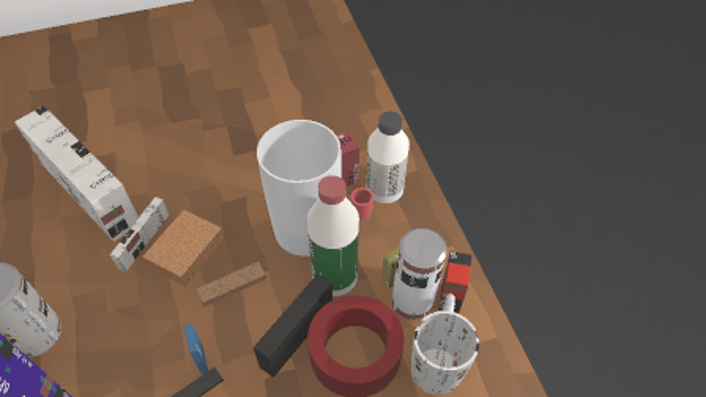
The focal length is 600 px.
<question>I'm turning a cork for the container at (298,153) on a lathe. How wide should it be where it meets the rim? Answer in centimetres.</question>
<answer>9.3 centimeters</answer>
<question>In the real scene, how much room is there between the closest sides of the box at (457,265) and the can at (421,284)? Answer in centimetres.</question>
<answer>0.7 centimeters</answer>
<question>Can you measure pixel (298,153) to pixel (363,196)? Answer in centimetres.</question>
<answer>12.0 centimeters</answer>
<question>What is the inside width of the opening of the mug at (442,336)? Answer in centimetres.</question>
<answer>6.4 centimeters</answer>
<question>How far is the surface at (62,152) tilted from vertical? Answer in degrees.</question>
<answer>90 degrees</answer>
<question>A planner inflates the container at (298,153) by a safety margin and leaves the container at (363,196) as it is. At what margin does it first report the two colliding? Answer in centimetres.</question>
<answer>2.1 centimeters</answer>
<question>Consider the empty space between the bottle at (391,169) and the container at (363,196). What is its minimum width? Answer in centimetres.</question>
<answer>1.2 centimeters</answer>
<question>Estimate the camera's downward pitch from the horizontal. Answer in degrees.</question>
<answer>52 degrees</answer>
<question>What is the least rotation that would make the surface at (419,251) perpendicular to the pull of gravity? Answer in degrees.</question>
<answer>0 degrees</answer>
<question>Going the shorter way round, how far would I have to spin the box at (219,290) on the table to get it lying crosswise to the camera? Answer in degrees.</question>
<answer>29 degrees</answer>
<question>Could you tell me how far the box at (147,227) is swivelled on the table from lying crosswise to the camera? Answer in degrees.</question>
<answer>66 degrees</answer>
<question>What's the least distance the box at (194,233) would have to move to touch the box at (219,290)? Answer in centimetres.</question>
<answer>2.0 centimeters</answer>
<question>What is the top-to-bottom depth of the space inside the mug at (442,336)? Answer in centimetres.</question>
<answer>8.6 centimeters</answer>
